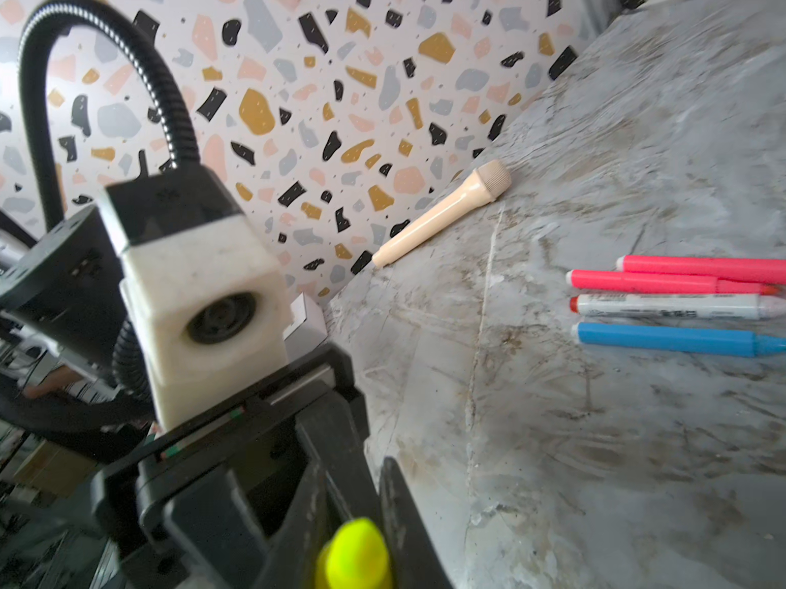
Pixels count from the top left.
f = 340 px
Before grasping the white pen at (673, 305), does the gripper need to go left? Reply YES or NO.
NO.
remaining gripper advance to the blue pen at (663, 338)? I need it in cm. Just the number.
13.2
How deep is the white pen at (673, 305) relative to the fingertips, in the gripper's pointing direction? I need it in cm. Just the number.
14.6
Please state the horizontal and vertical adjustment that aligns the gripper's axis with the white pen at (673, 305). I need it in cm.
right 22.3, down 3.2
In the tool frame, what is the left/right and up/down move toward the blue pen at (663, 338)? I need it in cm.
right 21.1, down 4.8
